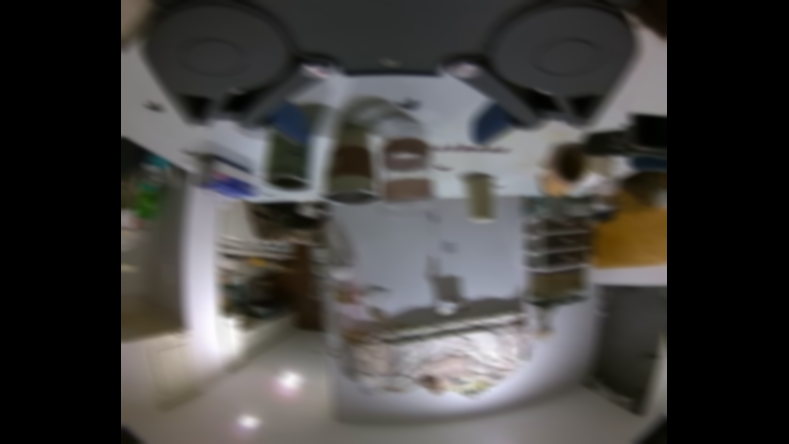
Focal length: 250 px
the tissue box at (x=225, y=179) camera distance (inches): 17
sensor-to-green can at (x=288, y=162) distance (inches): 13
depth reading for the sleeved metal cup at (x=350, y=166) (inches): 13
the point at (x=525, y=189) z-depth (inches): 27
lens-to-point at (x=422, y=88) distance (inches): 11
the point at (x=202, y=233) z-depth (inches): 58
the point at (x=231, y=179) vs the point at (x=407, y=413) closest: point at (x=231, y=179)
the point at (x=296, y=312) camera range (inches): 126
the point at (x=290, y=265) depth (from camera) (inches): 130
